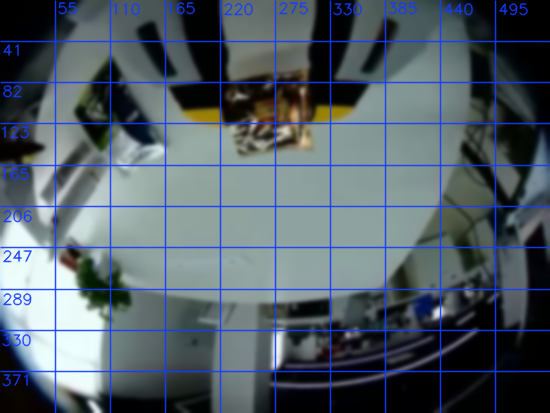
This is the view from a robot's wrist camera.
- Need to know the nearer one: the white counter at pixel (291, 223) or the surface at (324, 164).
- the surface at (324, 164)
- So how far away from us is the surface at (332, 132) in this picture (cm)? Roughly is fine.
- 18 cm
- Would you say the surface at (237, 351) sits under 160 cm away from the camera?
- no
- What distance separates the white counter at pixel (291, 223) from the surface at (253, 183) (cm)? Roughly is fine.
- 11 cm
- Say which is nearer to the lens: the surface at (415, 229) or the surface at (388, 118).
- the surface at (388, 118)
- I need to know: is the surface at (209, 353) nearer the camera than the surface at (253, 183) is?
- no
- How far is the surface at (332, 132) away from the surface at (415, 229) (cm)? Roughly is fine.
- 33 cm
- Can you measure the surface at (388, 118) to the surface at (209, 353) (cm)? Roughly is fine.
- 404 cm
